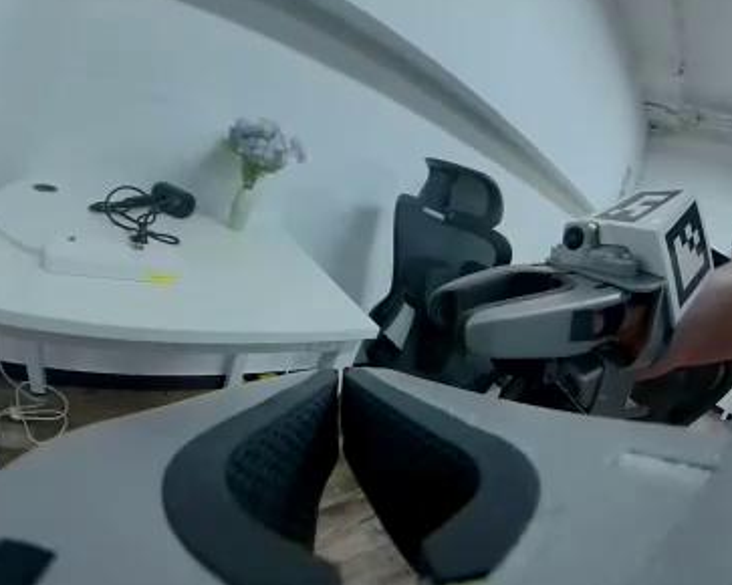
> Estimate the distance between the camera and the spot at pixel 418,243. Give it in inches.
43.1
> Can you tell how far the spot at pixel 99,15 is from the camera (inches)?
15.7
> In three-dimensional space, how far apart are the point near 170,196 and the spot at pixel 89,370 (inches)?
30.4
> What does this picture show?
It shows a gripper's view of a white table with flowers and a black corded item on it, next to a black office chair and another handheld gripper.
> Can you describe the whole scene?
A white table with a curved edge stands against a pale wall, holding a vase of flowers, a black device with a coiled cable, and a flat white box with a yellow label. A black mesh office chair is beside the table, and a second gripper with a black-and-white marker cube is held up on the right. The jaws of the camera's own gripper fill the foreground.
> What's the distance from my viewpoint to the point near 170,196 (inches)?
27.7
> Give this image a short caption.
Gripper facing a white table and office chair
